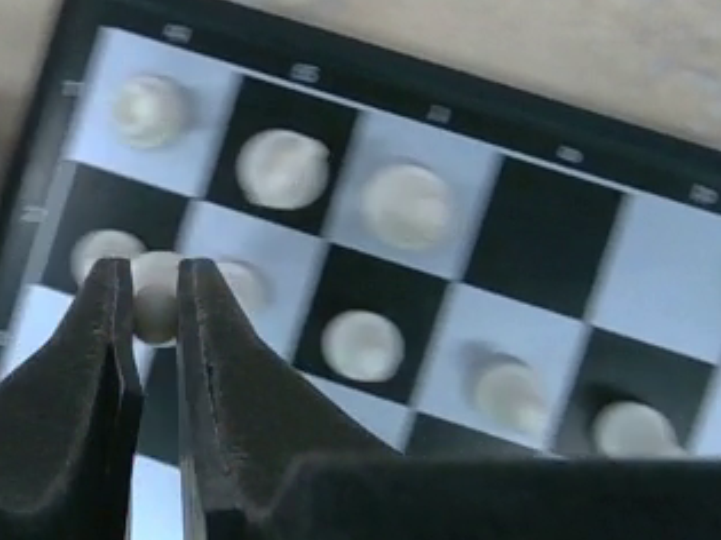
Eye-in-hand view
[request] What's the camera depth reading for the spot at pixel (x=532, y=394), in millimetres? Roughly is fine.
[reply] 243 mm
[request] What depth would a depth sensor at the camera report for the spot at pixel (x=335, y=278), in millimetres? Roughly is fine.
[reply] 238 mm
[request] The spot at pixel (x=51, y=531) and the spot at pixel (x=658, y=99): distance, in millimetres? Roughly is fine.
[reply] 237 mm
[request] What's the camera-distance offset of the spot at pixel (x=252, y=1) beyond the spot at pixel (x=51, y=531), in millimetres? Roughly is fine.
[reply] 201 mm
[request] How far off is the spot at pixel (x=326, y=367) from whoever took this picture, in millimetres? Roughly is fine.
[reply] 240 mm
